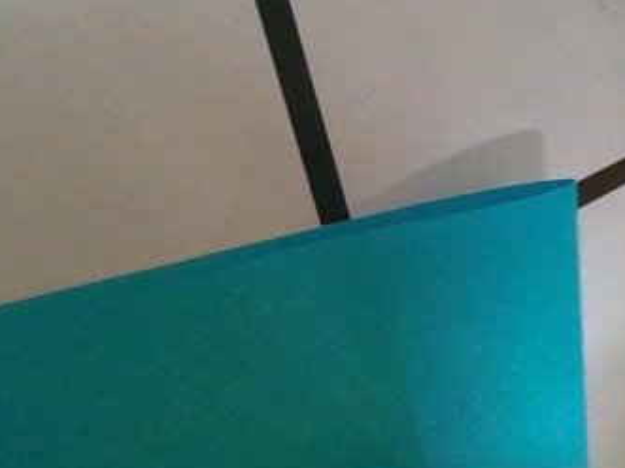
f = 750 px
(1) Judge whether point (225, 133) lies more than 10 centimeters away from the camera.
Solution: No.
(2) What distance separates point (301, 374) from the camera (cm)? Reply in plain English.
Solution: In camera coordinates, point (301, 374) has a depth of 8.1 centimeters.
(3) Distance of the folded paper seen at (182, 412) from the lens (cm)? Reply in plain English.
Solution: The folded paper seen at (182, 412) sits 7.5 centimeters from the camera.
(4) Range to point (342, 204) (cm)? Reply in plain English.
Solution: The distance from the camera to point (342, 204) is 8.6 centimeters.
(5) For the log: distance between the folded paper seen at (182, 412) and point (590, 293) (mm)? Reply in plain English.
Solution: The folded paper seen at (182, 412) and point (590, 293) are 65 millimeters apart.
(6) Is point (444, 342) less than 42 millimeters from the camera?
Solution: No.
